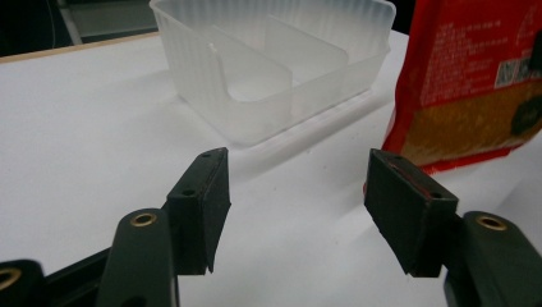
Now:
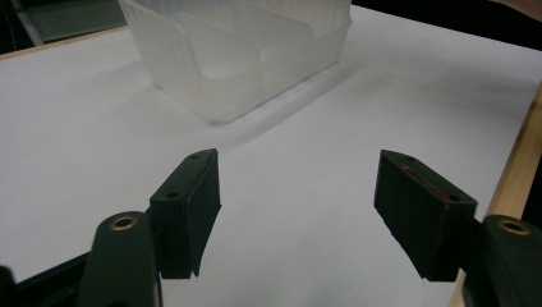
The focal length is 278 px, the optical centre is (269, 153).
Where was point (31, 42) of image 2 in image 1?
[69, 38]
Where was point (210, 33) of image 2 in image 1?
[242, 51]
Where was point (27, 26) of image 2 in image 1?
[67, 22]
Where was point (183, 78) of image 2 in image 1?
[209, 96]
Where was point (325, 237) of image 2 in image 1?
[345, 291]
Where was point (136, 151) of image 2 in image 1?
[152, 167]
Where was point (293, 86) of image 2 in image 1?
[321, 111]
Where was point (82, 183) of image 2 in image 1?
[94, 196]
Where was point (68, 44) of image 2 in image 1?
[101, 46]
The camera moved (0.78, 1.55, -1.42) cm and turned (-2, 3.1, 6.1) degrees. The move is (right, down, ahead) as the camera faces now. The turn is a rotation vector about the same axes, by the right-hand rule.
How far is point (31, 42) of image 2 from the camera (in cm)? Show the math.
In image 1: (69, 38)
Lens distortion: small
Without the rotation = (69, 38) rotated by (2, -3.1, -6.1) degrees = (30, 45)
Parallax in y = 45 − 42 = 3 px, too small to triangulate
Estimated depth ≈ 125.9 cm
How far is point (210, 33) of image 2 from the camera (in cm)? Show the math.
In image 1: (242, 51)
Lens distortion: small
Without the rotation = (242, 51) rotated by (2, -3.1, -6.1) degrees = (215, 43)
Parallax in y = 43 − 33 = 10 px
Pixels from centre = 43 − 153 = -110 px
Depth = (focal length × move down − pixels from centre × move ahead) ÷ parallax = (278 × 1.55 − (-110) × (-1.42)) ÷ 10 = (430.9 − 156.2) ÷ 10 = 274.7 ÷ 10 = 27.5 cm
